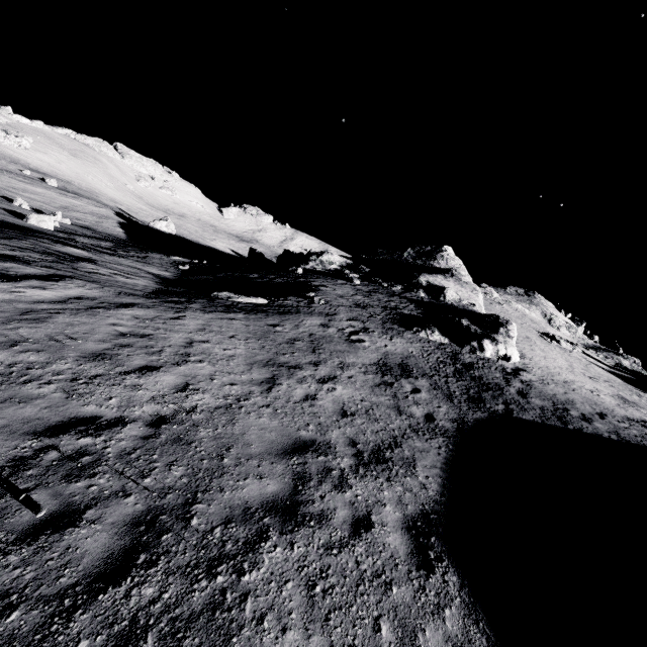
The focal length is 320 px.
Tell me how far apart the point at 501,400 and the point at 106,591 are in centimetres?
1440

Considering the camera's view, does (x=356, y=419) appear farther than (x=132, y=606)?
Yes

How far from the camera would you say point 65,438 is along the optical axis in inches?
205

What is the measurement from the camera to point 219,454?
19.1 ft

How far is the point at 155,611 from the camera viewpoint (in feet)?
11.0

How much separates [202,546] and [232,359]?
606 centimetres

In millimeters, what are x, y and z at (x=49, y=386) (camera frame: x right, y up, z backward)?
(-5167, -1189, -6090)

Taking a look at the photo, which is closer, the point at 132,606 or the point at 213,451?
the point at 132,606

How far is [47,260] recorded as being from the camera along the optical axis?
13219mm

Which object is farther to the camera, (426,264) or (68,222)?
(426,264)

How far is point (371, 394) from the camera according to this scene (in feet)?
34.7

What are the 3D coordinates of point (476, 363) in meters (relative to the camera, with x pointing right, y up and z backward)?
(8.57, -2.24, -18.11)

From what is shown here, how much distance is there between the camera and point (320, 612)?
3.78 metres

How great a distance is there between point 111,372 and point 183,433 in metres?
2.44

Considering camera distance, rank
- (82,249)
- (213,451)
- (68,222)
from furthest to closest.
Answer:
1. (68,222)
2. (82,249)
3. (213,451)

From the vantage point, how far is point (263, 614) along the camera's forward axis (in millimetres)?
3568

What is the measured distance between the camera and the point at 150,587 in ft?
11.6

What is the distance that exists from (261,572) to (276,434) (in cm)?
299

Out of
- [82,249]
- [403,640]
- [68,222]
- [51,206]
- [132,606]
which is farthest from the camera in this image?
[51,206]

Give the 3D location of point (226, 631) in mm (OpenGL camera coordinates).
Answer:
(-999, -3186, -3348)

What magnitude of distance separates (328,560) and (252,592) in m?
1.13

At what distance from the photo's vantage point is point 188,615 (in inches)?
134

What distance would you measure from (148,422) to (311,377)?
5096 mm
